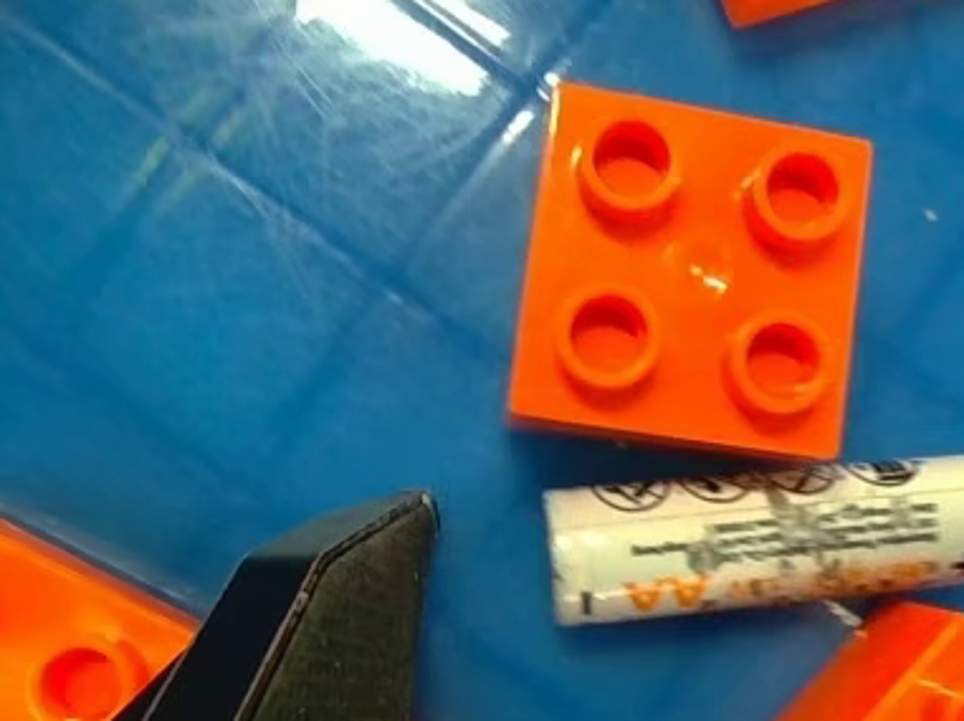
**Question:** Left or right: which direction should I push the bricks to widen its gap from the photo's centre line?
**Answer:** right

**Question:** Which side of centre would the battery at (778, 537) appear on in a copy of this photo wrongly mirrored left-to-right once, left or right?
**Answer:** left

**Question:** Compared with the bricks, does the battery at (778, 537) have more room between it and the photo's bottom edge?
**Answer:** no

